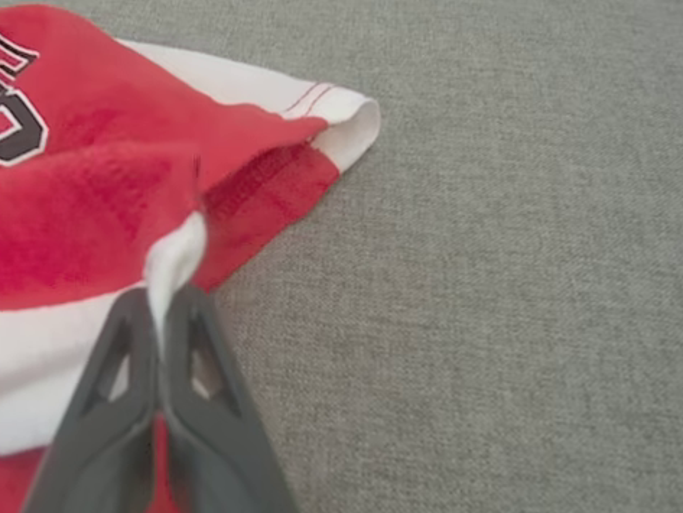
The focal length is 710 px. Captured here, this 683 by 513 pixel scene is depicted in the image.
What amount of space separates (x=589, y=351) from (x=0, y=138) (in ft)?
0.427

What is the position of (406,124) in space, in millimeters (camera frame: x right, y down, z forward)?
(15, -34, 194)

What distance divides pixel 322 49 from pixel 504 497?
0.445 feet

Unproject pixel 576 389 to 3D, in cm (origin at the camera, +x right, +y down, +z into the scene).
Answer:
(4.5, 2.6, 15.0)

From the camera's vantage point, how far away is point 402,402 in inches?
5.58

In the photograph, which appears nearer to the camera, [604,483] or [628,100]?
[604,483]

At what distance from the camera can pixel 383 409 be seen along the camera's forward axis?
0.140 m

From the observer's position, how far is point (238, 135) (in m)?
0.149

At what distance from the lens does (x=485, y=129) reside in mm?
196

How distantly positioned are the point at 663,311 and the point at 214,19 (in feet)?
0.481

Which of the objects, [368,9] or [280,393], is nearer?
[280,393]

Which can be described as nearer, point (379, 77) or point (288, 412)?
point (288, 412)

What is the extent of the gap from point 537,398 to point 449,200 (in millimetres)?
53

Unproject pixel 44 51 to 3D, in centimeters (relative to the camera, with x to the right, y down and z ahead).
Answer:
(-6.9, -4.8, 15.5)

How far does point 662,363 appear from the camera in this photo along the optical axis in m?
0.157

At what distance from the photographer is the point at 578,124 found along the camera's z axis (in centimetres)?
20.2

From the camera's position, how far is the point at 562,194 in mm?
184

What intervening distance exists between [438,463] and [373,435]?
0.041 ft

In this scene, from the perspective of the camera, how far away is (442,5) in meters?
0.237

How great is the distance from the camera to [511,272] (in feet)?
0.544

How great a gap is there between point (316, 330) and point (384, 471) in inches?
1.26
